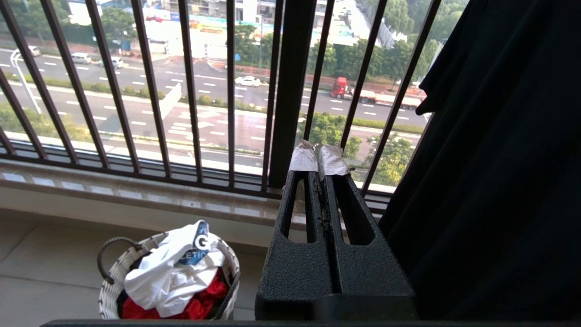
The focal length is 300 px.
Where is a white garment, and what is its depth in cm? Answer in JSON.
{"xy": [162, 284], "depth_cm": 75.4}
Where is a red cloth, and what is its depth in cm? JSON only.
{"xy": [200, 304], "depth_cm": 79.4}
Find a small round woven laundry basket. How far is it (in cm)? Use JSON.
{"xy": [114, 277], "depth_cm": 86.7}
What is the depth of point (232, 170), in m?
1.170
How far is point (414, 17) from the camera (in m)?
0.767
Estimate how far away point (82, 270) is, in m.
1.141
